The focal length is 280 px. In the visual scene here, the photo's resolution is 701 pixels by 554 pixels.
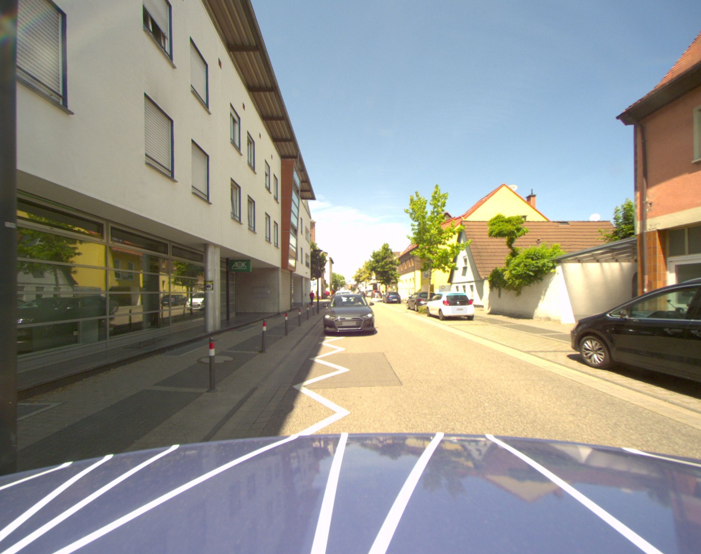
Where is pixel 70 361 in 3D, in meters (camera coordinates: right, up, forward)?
(-5.22, -1.59, 5.09)

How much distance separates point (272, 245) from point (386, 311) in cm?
1047

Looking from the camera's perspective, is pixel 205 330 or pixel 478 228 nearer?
pixel 205 330

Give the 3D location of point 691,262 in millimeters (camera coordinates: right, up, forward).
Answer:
(9263, 365, 7875)

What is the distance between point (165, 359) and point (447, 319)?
39.7 ft

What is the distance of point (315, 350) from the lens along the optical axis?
798cm

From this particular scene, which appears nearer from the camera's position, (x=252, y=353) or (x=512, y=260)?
(x=252, y=353)

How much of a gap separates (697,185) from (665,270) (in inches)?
92.4

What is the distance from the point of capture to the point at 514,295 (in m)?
15.5

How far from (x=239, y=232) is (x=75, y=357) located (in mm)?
6776

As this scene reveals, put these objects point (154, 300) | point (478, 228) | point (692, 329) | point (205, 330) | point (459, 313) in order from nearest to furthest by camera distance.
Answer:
point (692, 329) < point (154, 300) < point (205, 330) < point (459, 313) < point (478, 228)

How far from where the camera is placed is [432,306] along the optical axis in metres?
15.7

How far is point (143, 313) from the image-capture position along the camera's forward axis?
28.4 feet

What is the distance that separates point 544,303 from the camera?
13151 mm

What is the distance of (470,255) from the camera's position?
21.1 metres

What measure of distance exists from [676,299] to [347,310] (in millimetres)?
7967

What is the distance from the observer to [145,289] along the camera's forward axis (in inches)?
343

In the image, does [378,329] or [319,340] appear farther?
[378,329]

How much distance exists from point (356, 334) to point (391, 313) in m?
9.75

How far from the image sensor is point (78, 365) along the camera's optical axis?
17.2ft

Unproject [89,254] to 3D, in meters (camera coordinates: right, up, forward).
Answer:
(-5.52, 0.47, 5.89)

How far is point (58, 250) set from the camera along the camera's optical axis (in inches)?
232

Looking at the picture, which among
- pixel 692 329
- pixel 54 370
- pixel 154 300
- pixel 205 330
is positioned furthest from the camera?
pixel 205 330
